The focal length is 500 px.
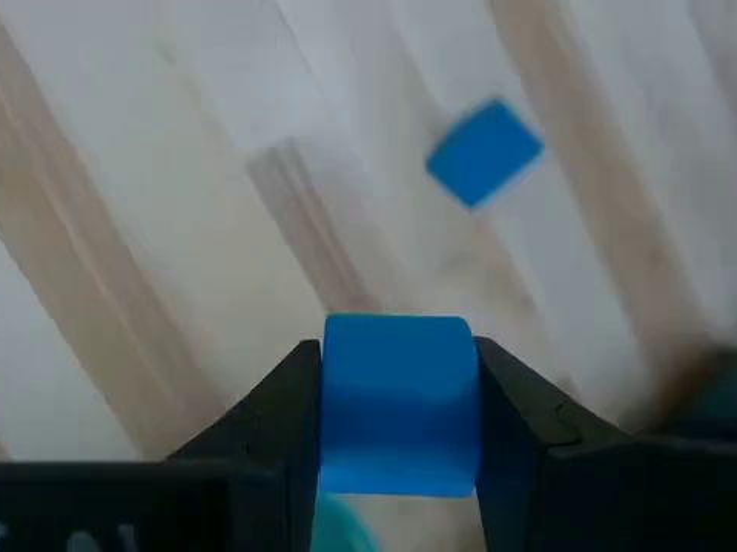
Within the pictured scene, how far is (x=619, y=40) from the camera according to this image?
26.3 cm

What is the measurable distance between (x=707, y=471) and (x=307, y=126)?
7.54 inches

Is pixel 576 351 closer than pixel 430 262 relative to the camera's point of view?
No

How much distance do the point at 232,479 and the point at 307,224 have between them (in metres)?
0.173

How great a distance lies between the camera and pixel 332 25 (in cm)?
21.0

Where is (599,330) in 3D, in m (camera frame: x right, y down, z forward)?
(0.118, 0.028, 0.265)

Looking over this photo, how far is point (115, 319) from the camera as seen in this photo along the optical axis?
0.602 feet

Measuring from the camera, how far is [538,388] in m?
0.083

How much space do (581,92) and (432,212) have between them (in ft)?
0.334

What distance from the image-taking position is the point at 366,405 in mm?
87

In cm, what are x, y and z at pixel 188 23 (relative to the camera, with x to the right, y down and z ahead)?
(-7.0, -9.8, 18.9)

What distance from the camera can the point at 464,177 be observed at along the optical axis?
9.05 inches

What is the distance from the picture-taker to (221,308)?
0.198m

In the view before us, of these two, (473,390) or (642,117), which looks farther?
(642,117)

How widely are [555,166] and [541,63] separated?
1.94 inches

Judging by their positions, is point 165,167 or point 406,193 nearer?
point 165,167

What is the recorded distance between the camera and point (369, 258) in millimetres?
219
